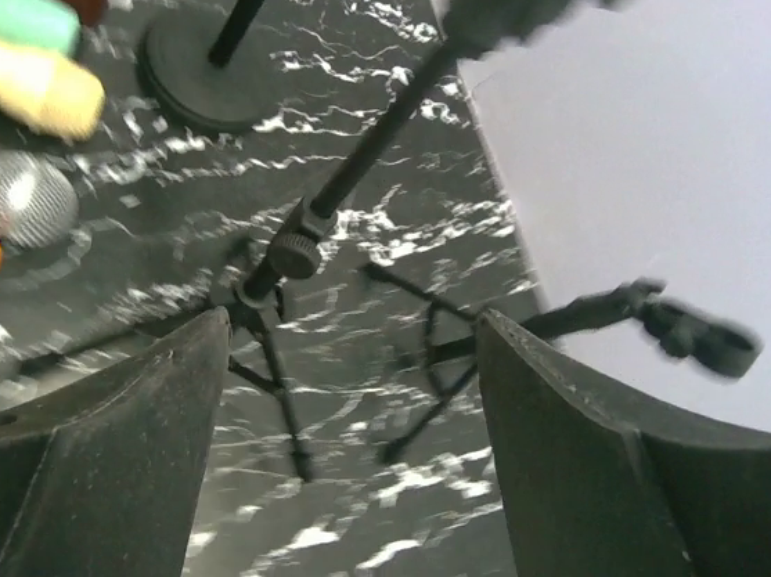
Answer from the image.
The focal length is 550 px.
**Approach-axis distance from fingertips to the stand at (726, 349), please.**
2.6 inches.

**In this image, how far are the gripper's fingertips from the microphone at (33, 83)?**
11.2 inches.

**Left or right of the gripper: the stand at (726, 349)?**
Right.

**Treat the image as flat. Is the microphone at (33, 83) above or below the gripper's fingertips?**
Above.

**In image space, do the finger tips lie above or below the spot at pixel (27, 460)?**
Above.

